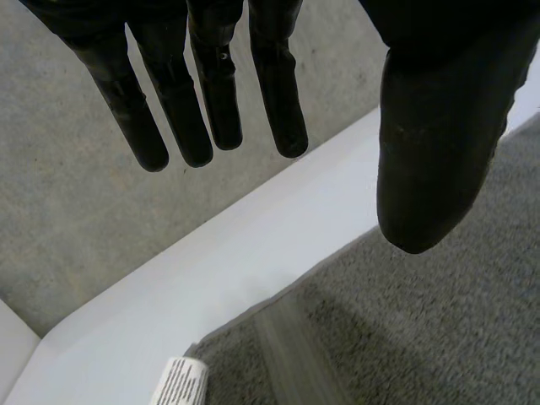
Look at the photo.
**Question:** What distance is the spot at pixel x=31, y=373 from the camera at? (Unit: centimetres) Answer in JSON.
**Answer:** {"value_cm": 44.1}

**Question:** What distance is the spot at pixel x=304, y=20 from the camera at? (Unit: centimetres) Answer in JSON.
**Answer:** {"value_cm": 64.6}

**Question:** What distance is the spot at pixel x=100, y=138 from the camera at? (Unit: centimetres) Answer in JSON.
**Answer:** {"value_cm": 55.4}

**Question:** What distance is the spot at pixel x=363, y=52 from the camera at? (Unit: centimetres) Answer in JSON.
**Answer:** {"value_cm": 70.1}

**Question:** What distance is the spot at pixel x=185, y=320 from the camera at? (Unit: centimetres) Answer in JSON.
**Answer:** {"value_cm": 35.4}

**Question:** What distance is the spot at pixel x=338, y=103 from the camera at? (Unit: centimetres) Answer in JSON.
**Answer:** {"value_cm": 69.8}

